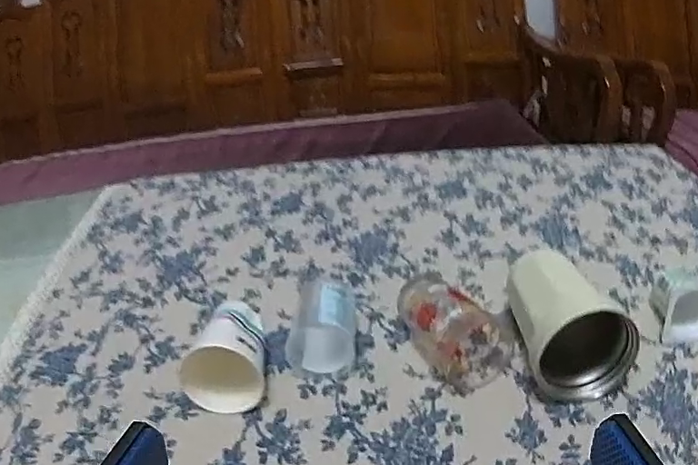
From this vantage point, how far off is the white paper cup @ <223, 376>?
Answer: 434mm
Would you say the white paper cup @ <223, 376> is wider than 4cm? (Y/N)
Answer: Y
